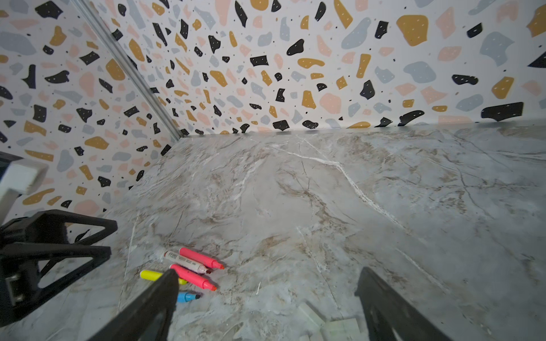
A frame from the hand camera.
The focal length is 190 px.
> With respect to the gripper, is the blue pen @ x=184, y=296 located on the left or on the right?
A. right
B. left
B
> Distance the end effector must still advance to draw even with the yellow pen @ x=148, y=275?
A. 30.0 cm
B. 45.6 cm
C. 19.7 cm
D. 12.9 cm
C
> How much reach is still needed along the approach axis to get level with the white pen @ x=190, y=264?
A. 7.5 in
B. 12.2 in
A
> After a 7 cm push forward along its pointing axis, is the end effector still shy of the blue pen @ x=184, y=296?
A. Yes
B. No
A
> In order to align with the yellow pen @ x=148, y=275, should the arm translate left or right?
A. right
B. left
B
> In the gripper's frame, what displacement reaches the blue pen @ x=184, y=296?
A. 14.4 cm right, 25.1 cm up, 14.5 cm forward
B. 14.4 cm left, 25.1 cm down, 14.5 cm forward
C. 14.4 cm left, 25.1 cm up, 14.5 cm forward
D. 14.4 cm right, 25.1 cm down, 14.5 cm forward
B
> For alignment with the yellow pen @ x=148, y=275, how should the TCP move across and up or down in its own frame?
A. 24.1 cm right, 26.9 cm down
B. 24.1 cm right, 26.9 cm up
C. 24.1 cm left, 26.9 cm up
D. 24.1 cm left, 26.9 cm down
D
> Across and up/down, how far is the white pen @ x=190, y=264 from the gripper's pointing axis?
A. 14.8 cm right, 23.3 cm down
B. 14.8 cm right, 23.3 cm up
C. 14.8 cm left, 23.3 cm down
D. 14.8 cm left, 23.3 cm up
C
